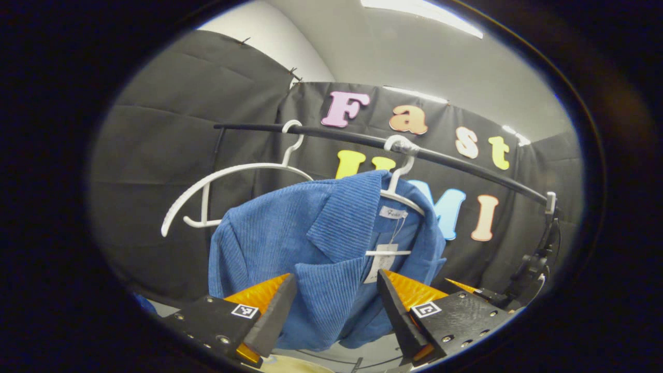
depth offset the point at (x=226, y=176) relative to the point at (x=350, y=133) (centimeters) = 55.5
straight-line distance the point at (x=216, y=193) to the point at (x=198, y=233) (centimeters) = 28.4
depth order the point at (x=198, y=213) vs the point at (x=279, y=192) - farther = point at (x=198, y=213)
